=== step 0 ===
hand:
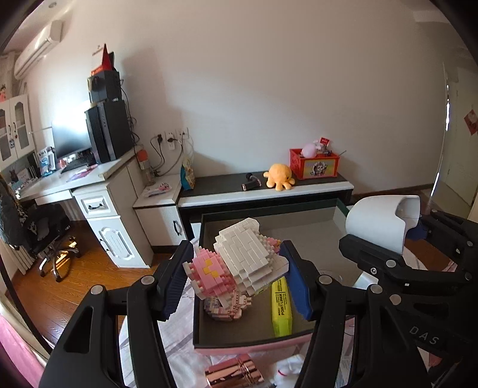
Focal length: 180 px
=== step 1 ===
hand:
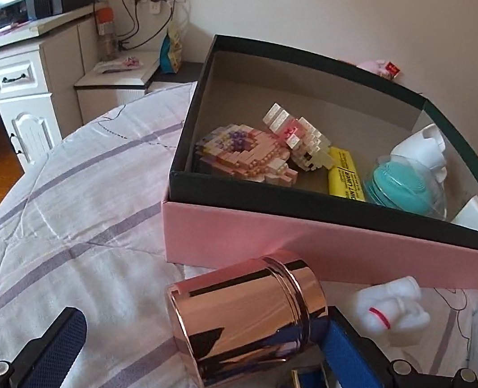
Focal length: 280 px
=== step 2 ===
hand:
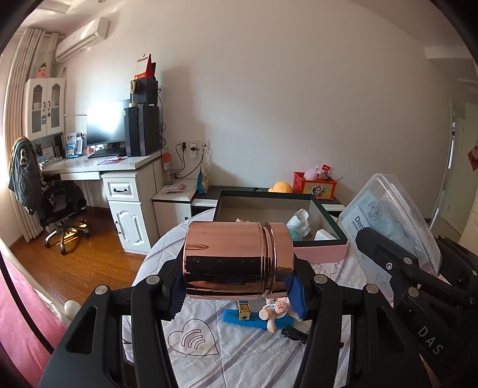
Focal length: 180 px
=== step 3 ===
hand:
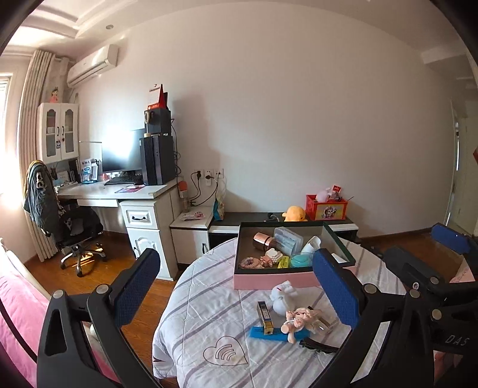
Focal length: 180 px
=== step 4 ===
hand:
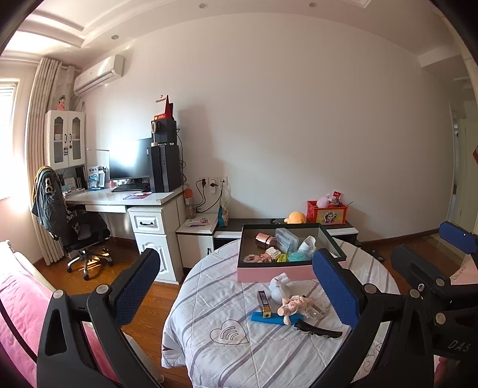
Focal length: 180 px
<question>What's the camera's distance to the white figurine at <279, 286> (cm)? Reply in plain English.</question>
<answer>33.4 centimetres, roughly.</answer>
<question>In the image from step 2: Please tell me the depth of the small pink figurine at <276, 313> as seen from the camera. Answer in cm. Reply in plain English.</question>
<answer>I'd say 20.0 centimetres.</answer>
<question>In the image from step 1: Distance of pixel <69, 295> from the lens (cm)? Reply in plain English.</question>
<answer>I'd say 10.5 centimetres.</answer>
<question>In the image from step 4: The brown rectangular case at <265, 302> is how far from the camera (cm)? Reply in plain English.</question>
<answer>It's 31.3 centimetres away.</answer>
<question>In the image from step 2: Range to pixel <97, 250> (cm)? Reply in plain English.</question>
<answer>121.7 centimetres.</answer>
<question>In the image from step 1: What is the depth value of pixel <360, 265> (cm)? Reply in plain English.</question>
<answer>It's about 12.8 centimetres away.</answer>
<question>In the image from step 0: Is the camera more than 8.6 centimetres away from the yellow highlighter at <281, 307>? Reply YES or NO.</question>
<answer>YES</answer>
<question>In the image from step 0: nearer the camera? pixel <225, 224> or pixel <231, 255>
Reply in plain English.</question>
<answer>Pixel <231, 255> is closer.</answer>
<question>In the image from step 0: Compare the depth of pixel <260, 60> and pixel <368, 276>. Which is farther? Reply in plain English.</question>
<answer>My answer is pixel <260, 60>.</answer>
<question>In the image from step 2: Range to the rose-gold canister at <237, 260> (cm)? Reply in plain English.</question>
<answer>The depth is 8.2 centimetres.</answer>
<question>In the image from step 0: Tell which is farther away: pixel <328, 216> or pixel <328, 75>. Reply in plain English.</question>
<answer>Pixel <328, 75> is deeper.</answer>
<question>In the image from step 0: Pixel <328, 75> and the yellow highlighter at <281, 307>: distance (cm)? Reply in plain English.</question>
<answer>I get 148.6 centimetres.</answer>
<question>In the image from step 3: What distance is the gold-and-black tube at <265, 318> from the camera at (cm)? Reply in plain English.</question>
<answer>It's roughly 25.4 centimetres from the lens.</answer>
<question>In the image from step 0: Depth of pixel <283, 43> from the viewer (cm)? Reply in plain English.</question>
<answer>Roughly 91.7 centimetres from the viewpoint.</answer>
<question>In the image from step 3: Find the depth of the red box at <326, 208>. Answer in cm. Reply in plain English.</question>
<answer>Roughly 134.3 centimetres.</answer>
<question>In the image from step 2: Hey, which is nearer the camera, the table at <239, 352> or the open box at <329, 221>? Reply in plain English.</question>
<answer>It looks like the table is nearer.</answer>
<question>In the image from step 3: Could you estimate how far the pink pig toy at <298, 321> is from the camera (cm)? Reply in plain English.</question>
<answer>About 22.8 centimetres.</answer>
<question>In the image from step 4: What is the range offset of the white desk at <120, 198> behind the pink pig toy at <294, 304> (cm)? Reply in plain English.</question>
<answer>Just about 97.4 centimetres.</answer>
